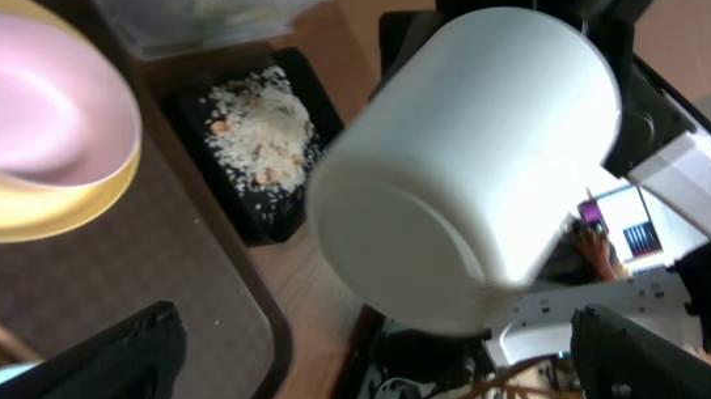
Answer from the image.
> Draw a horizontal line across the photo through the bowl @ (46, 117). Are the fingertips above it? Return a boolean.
False
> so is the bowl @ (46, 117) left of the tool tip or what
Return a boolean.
True
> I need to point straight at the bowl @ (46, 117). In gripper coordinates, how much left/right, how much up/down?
Left by 23.9 cm and down by 2.4 cm
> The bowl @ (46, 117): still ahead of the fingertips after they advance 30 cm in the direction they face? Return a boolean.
False
